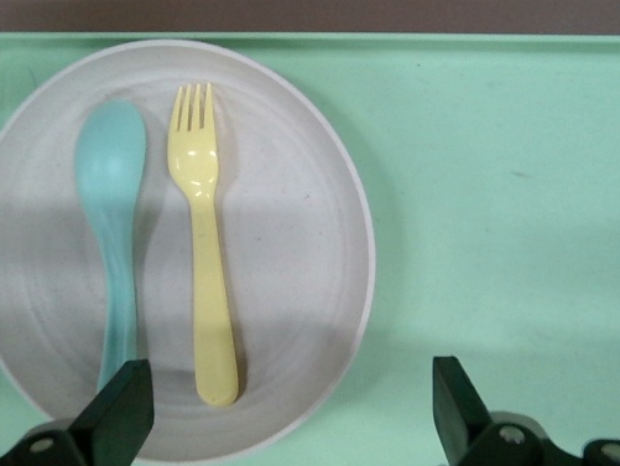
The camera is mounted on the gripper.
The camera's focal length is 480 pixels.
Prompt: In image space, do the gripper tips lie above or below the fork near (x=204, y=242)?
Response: In the picture, the gripper tips are below the fork near (x=204, y=242).

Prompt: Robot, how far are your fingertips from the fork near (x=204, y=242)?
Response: 93 millimetres from the fingertips.

